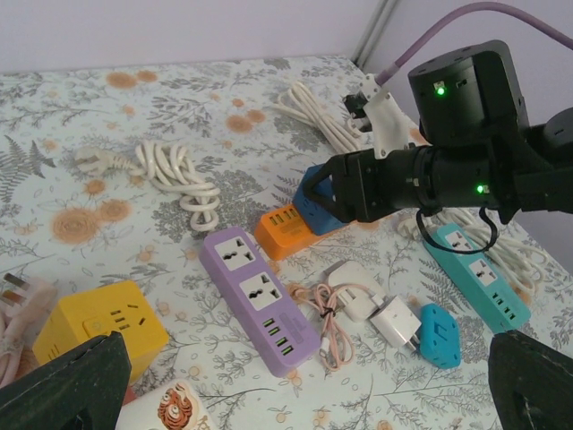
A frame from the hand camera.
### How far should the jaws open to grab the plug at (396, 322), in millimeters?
About 47 mm across.

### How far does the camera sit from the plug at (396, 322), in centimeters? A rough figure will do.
It's 43 cm away.

